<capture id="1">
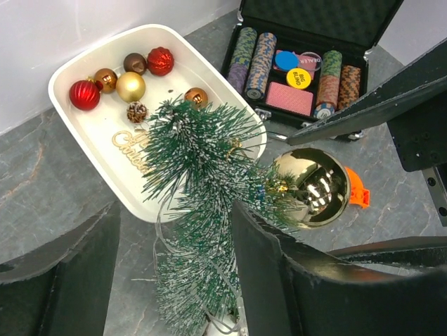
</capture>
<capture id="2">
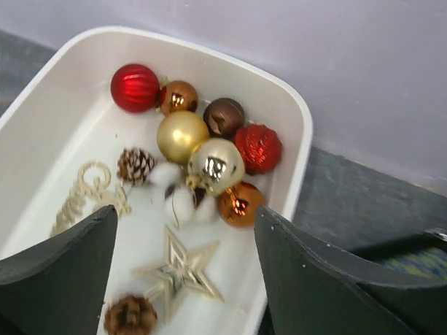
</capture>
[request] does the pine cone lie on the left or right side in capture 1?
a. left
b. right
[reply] a
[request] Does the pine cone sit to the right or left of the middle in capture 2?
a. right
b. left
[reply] b
